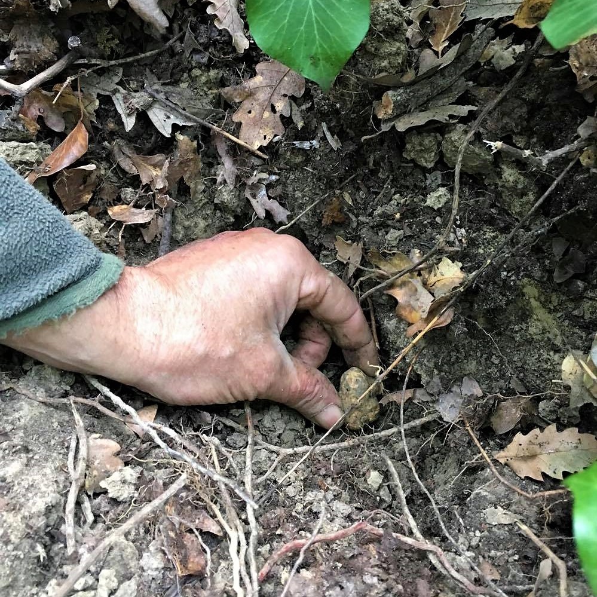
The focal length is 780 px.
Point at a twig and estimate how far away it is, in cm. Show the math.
Pixel: (458, 170)
Edge pixels: (361, 300), (539, 33)
Size in the image = √((539 - 361)² + (300 - 33)²) = 321 px
Physical size ≈ 19.7 cm
Depth = focal length × physical size / size in the image = 780 × 19.7 / 321 = 47.9 cm
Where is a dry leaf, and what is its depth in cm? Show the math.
Pixel: (425, 116)
Edge pixels: (382, 125), (475, 108)
Size in the image = √((475 - 382)² + (125 - 108)²) = 95 px
Physical size ≈ 6.1 cm
Depth = focal length × physical size / size in the image = 780 × 6.1 / 95 = 50.1 cm
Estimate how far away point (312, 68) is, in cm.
42.5
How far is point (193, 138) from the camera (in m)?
0.559
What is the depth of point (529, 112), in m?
0.482
